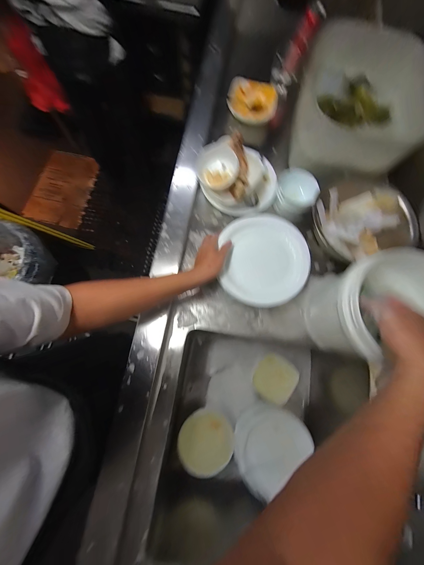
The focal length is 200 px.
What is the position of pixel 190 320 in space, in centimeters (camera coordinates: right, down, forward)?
(-5.6, 9.8, 53.2)

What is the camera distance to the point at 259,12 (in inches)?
38.52

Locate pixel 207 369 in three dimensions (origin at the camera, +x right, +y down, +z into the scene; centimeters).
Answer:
(-1.7, 33.5, 79.3)

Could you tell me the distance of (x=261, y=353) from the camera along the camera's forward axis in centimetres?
77.9

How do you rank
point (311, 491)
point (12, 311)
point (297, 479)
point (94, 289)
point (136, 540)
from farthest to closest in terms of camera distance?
point (136, 540)
point (94, 289)
point (12, 311)
point (297, 479)
point (311, 491)

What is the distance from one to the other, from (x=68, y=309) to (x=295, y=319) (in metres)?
0.505

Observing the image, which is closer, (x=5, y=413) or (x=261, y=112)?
(x=5, y=413)

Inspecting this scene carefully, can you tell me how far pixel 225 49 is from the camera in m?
0.888

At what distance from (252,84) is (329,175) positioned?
0.429 m

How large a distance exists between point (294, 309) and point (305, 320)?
0.136ft

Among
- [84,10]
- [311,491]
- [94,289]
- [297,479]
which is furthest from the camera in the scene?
[84,10]

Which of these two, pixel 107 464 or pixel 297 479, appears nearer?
pixel 297 479

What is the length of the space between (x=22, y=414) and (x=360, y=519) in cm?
35.2

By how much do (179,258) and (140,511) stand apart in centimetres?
57.7

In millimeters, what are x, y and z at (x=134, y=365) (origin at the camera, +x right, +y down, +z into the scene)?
(-183, 196, 486)

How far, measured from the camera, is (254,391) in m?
0.755

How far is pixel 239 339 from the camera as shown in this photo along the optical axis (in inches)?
31.15

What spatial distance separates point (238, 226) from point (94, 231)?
1.429 meters

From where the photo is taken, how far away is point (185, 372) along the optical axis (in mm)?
774

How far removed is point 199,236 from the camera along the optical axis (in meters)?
0.595

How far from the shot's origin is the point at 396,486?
0.181 meters

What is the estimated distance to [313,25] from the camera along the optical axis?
637mm
